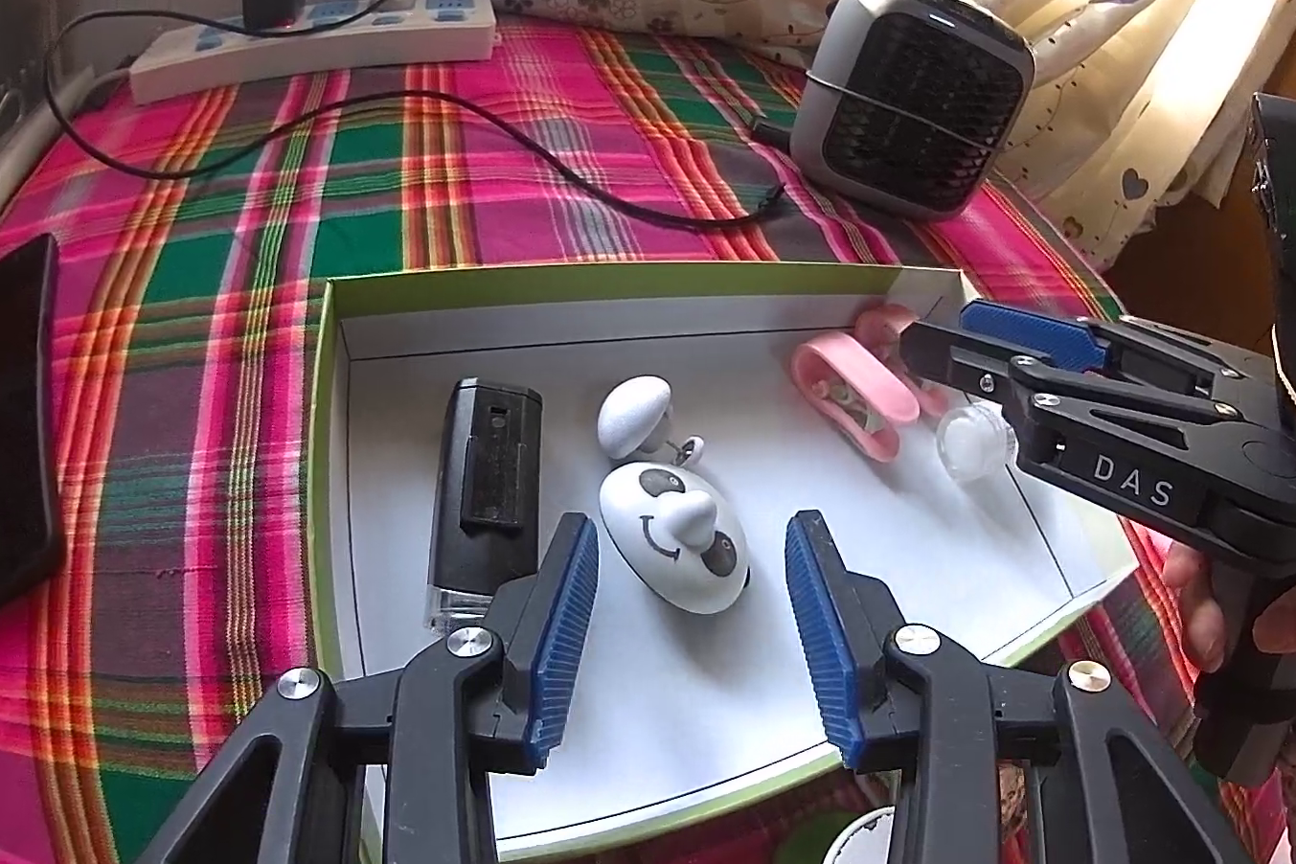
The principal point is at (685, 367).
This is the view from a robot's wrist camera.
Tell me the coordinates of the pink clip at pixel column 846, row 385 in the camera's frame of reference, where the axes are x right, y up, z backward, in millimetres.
(54, -3, -199)

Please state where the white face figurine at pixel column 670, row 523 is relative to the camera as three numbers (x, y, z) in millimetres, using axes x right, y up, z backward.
(-4, -35, -139)

